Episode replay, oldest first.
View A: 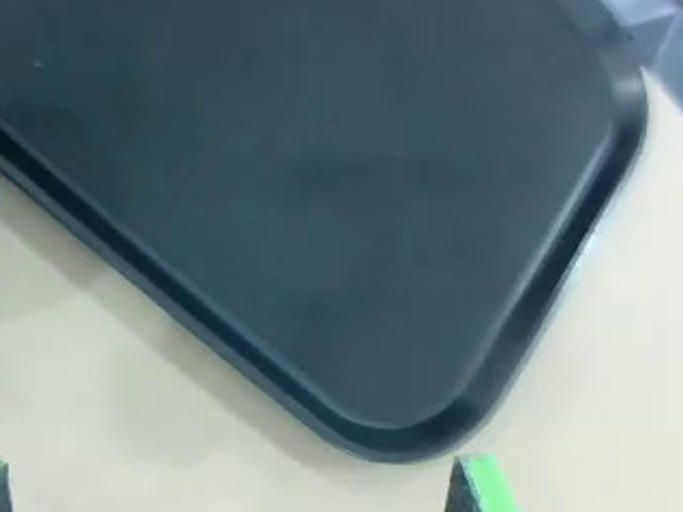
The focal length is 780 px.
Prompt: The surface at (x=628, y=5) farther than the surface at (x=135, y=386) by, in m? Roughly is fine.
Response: ~1.27 meters

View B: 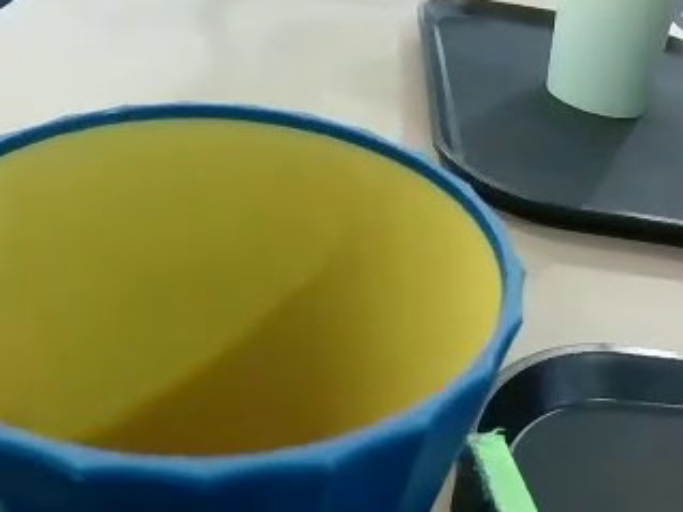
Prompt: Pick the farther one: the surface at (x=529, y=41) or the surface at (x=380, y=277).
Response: the surface at (x=529, y=41)

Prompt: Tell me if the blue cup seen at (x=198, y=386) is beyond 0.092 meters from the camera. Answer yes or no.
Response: yes

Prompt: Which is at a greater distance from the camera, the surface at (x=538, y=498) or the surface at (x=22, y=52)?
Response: the surface at (x=22, y=52)

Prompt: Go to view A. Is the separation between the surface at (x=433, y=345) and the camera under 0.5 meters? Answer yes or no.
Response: yes

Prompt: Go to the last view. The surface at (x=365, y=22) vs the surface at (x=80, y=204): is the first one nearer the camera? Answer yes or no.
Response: no

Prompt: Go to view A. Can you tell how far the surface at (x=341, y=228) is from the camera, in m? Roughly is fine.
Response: ~0.32 meters

